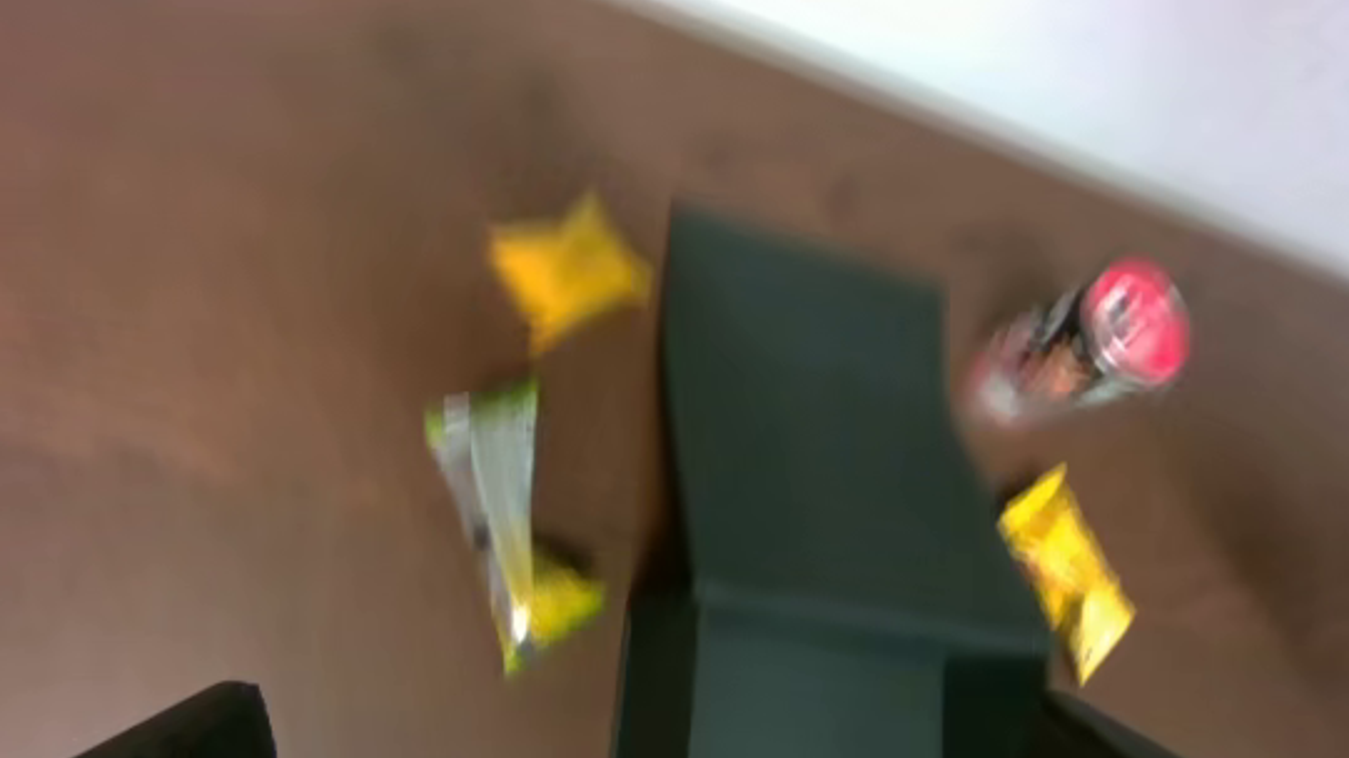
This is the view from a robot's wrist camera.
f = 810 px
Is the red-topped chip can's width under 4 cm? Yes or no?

no

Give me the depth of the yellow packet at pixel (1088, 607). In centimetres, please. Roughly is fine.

48

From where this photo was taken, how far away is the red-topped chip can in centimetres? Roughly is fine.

45

